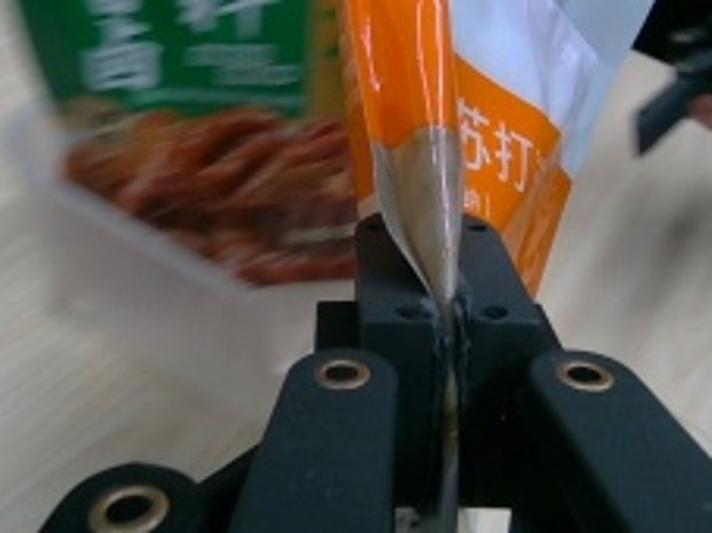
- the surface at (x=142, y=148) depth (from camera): 25.8 centimeters
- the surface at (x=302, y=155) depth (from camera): 27.4 centimeters
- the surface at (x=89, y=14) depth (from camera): 21.9 centimeters
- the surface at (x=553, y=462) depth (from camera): 6.7 centimeters
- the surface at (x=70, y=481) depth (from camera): 25.4 centimeters
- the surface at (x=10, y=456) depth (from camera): 25.6 centimeters
